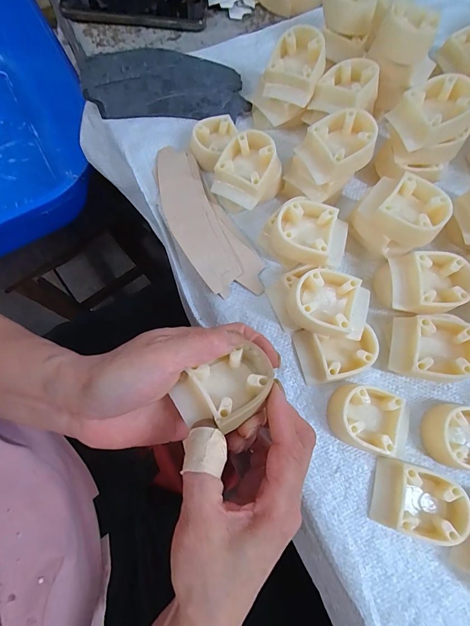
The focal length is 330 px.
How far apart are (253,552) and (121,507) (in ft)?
0.941

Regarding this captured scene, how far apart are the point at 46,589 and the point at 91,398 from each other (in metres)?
0.135

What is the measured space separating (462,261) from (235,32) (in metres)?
0.366

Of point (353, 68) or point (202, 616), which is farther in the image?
point (353, 68)

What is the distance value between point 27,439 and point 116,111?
1.029 ft

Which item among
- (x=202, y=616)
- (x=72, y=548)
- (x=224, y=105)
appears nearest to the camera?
(x=202, y=616)

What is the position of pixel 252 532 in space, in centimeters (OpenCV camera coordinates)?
(0.9, 11.2, 16.7)

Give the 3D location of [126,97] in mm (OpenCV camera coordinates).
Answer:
(-109, -216, 329)

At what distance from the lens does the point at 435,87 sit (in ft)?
0.910

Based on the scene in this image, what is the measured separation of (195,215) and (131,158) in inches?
3.68

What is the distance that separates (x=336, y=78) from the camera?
0.312 meters

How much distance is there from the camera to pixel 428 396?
0.271 metres

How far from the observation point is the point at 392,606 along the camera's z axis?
0.226 meters

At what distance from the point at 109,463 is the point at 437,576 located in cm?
34.7

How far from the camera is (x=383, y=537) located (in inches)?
9.41

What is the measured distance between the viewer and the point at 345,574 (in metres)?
0.231

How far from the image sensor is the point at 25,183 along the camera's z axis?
0.602 metres

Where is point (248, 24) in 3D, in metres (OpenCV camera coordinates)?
(0.016, -0.345, 0.392)

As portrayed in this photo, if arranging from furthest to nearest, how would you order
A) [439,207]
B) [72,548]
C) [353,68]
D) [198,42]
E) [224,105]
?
[198,42], [224,105], [353,68], [439,207], [72,548]

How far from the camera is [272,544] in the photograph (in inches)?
6.55

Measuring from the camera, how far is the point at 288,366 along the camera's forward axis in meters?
0.272

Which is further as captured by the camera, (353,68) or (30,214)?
(30,214)

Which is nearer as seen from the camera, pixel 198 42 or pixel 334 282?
pixel 334 282
